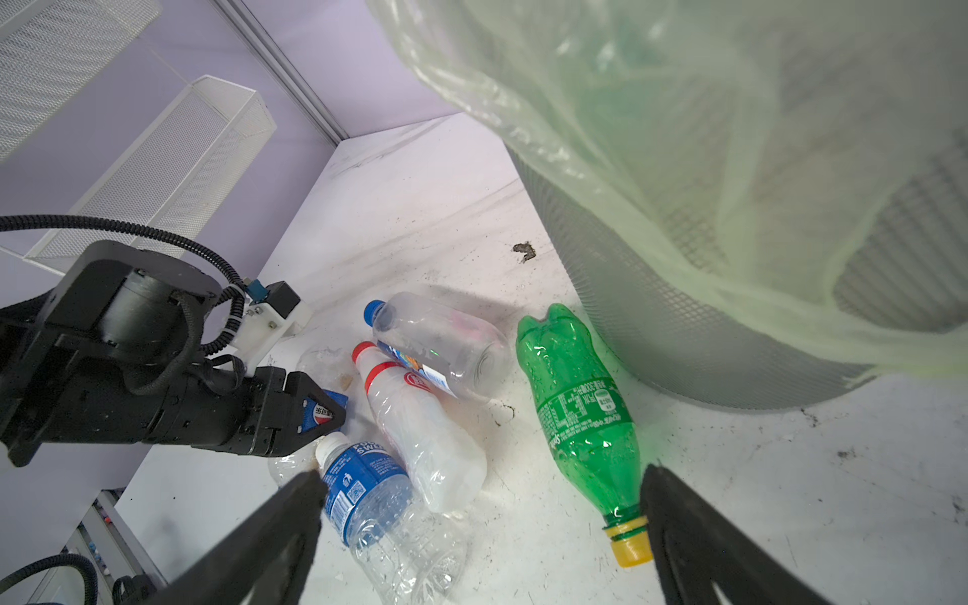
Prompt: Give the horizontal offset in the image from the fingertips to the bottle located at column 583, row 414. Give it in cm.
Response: right: 6.7 cm

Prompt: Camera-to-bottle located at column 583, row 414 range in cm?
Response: 22.0 cm

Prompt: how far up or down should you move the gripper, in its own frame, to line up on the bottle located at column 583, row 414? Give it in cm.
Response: down: 7.5 cm

